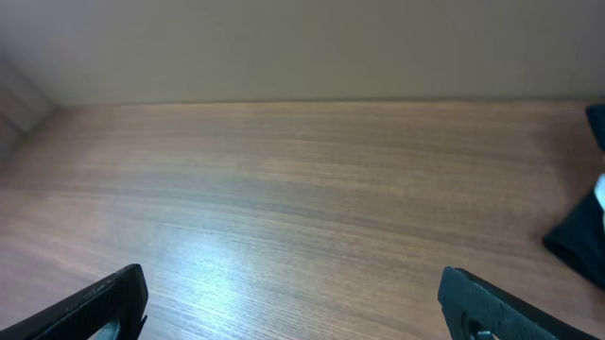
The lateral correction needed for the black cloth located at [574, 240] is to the right.
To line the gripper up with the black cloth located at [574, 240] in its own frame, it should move 25 cm to the right and 11 cm down.
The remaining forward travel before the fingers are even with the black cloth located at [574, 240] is 16 cm.
